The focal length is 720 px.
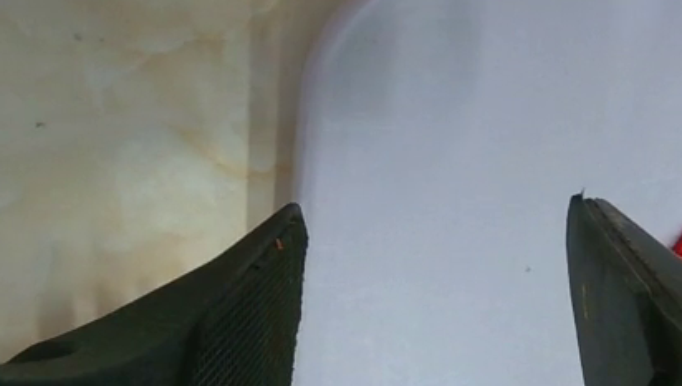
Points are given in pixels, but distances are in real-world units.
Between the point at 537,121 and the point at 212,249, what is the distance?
3.72 inches

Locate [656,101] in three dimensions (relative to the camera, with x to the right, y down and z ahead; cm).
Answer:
(9.9, -2.8, 21.1)

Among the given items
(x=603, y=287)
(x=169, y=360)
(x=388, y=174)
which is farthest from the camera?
(x=388, y=174)

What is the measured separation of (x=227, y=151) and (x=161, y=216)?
0.022 meters

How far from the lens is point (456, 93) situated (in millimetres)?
185

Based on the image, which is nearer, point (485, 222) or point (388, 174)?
point (388, 174)

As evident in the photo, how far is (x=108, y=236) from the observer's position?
0.176 m

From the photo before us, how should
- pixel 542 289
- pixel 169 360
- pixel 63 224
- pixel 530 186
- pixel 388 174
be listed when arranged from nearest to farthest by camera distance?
1. pixel 169 360
2. pixel 63 224
3. pixel 388 174
4. pixel 530 186
5. pixel 542 289

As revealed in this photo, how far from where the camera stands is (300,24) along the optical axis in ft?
0.536

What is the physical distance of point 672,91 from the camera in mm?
211

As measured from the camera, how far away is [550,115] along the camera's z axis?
0.200 m

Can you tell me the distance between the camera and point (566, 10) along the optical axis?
7.18 inches

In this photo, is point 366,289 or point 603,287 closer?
point 603,287

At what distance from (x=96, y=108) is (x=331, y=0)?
0.056 m

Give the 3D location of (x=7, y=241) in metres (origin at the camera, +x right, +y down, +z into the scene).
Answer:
(-0.071, 0.010, 0.169)

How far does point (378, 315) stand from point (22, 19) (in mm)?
124

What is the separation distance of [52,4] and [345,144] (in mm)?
72

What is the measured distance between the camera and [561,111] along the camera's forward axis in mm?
200

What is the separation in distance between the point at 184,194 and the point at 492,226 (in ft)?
0.298

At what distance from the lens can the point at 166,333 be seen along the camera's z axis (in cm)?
8.7

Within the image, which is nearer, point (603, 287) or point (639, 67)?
point (603, 287)

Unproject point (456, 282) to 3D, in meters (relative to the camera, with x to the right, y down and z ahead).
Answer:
(0.036, 0.027, 0.221)

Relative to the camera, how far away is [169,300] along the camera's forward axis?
0.100 meters
